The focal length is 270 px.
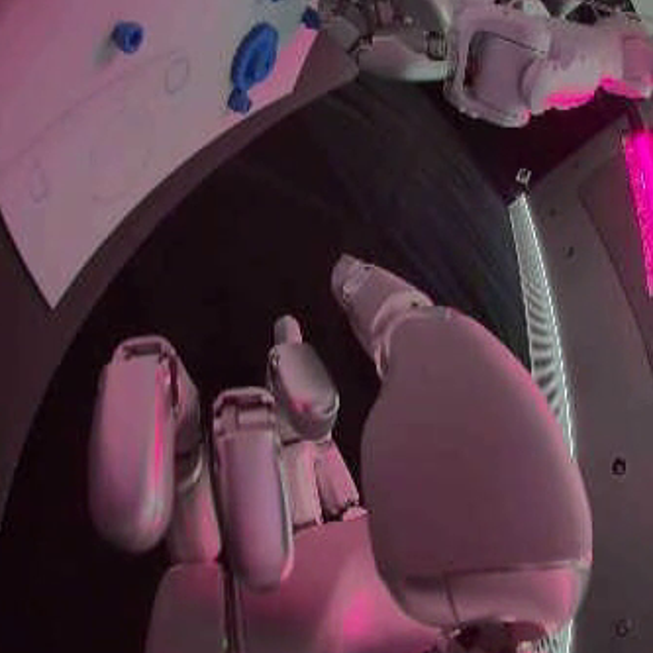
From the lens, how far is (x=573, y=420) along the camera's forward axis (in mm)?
1015

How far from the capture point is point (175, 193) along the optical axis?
0.937 feet

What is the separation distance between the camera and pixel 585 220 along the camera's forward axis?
139.2cm

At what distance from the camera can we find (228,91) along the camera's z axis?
0.237 m

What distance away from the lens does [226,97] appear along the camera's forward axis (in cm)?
24.1

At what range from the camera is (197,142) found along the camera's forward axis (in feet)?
0.811

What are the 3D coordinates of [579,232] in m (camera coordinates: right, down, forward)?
(1.933, -0.674, 1.430)

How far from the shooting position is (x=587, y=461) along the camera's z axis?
843 mm

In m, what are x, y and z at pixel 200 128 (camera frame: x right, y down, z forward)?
(-0.134, -0.165, 0.238)

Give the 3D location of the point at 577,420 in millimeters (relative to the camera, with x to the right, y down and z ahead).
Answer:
(1373, 384, 991)

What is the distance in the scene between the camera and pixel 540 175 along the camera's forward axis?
7.065ft

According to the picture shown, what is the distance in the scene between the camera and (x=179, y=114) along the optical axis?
19.3cm
